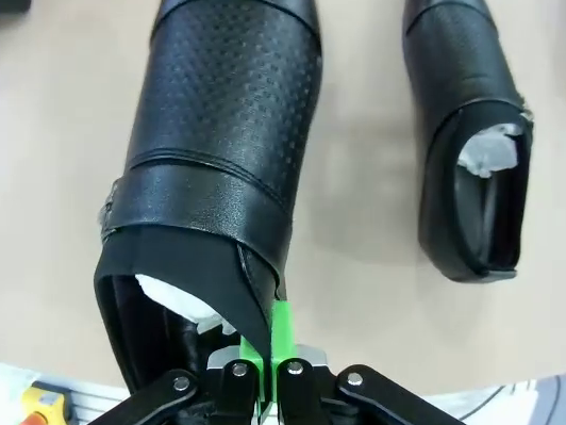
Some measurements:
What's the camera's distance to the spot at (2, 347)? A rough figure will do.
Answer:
About 0.36m from the camera.
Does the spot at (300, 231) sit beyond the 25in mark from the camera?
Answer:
No
